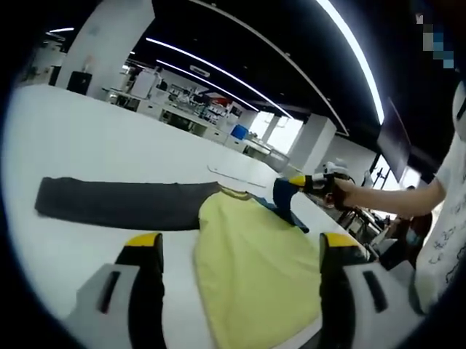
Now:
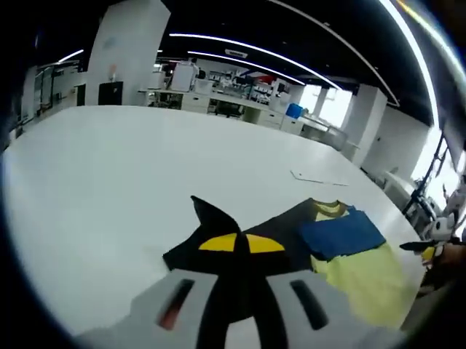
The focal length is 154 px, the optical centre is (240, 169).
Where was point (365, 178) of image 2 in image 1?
hidden
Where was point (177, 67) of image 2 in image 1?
[141, 73]
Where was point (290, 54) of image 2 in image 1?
[248, 79]
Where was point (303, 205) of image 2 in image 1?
[207, 184]
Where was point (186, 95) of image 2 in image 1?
[143, 102]
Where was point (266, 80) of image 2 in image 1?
[222, 102]
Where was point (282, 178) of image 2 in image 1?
[197, 167]
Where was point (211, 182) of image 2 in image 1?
[138, 156]
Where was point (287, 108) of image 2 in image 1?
[233, 129]
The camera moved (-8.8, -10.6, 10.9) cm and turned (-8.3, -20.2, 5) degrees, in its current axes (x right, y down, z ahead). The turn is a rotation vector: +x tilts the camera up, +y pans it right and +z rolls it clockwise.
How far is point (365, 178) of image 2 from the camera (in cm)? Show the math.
Same point in image 1: hidden, so can't triangulate
Depth ≈ 72.8 cm
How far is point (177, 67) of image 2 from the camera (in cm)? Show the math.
Same point in image 1: (141, 73)
Lens distortion: too large to triangulate
Depth ≈ 171.1 cm
